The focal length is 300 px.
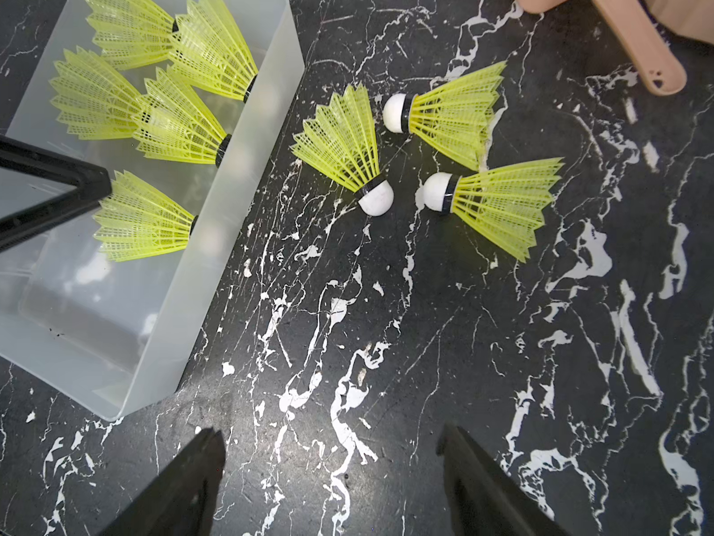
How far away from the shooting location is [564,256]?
23.3 cm

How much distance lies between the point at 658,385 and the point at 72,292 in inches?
18.09

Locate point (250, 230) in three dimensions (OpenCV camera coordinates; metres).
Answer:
(-0.091, -0.029, 0.246)

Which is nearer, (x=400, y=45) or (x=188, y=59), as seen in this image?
(x=188, y=59)

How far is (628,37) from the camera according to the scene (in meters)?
0.228

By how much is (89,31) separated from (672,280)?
470mm

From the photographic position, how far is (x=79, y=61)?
20.2 cm

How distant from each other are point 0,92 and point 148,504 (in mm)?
433

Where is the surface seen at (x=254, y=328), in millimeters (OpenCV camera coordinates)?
(-84, 46, 236)

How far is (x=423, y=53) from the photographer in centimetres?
25.6

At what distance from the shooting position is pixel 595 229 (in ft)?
0.769

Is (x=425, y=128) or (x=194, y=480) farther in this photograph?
(x=425, y=128)

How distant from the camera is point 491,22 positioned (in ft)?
0.842

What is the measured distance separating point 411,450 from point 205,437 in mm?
179

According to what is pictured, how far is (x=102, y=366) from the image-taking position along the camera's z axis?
231 millimetres

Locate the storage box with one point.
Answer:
[70, 352]

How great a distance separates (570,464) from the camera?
0.217m

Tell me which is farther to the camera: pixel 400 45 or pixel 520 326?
pixel 400 45
